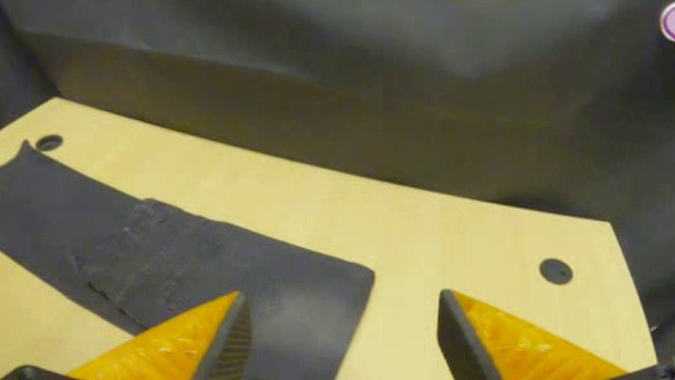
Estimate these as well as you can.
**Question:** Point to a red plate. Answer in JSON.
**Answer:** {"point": null}

**Question:** Ranking the wooden table at (418, 330) and the surface at (106, 141) by distance from the camera, which comes out farther? Answer in JSON.
**Answer:** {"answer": "surface at (106, 141)"}

**Question:** Find the depth of the surface at (303, 190). Report lengths in mm. A rough figure will do. Answer in JSON.
**Answer:** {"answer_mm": 623}

**Question:** How far is the surface at (194, 211) from me, looking through this camera? Report lengths in mm. A rough figure will do. Answer in JSON.
**Answer:** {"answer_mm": 561}

